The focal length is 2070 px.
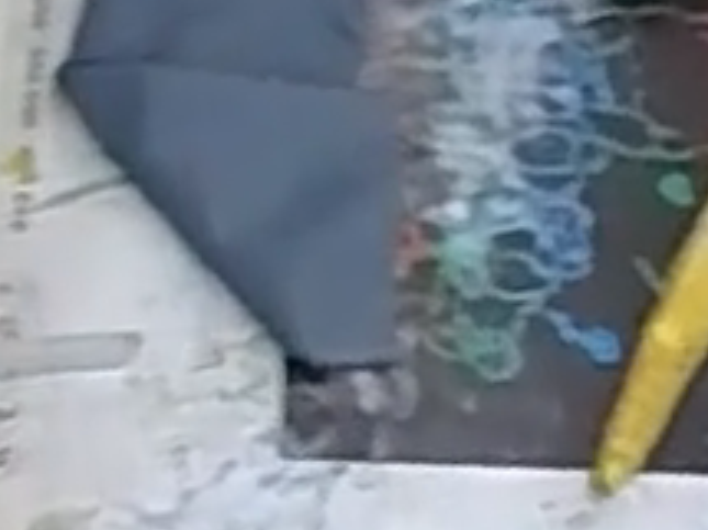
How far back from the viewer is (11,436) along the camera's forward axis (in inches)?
20.62

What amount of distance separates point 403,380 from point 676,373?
68 millimetres

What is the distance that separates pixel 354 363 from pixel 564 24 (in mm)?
124

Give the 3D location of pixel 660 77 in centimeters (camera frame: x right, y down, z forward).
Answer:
(8.4, -5.2, 58.6)

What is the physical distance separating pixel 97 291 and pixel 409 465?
9.3 cm

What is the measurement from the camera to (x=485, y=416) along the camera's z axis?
0.533 meters

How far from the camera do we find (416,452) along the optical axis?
1.731 ft

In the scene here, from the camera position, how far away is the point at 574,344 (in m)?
0.546

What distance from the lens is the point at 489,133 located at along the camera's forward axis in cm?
57.3

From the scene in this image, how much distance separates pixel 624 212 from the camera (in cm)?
56.3

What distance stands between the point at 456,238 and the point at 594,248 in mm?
36

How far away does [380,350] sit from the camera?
539 mm

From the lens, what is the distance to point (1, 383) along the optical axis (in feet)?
1.738

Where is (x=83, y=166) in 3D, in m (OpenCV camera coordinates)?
(-0.073, -0.027, 0.561)

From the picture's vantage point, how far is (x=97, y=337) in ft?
1.756

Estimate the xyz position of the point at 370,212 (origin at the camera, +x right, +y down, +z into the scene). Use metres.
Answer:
(0.004, -0.014, 0.556)

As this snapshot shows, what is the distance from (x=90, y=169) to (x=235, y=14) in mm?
60

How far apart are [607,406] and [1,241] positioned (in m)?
0.163
